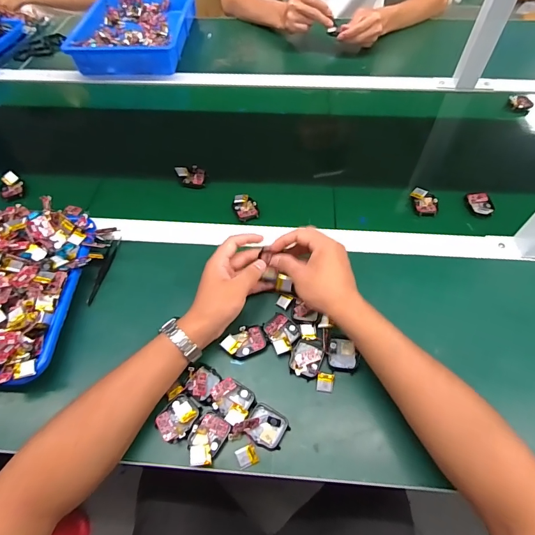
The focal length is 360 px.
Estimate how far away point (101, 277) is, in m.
0.520
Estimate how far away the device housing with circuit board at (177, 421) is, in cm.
40.7
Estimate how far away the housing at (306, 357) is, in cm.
44.2
